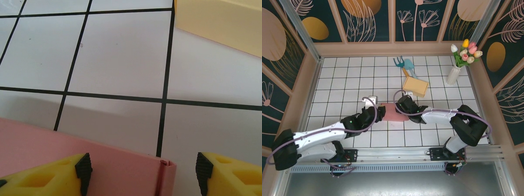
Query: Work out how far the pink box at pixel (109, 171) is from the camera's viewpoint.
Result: 9.4 centimetres.
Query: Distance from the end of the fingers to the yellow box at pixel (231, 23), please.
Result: 12.1 centimetres.
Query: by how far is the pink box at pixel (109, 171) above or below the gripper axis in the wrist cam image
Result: 0.5 centimetres down.
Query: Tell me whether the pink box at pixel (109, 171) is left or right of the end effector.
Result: Left.
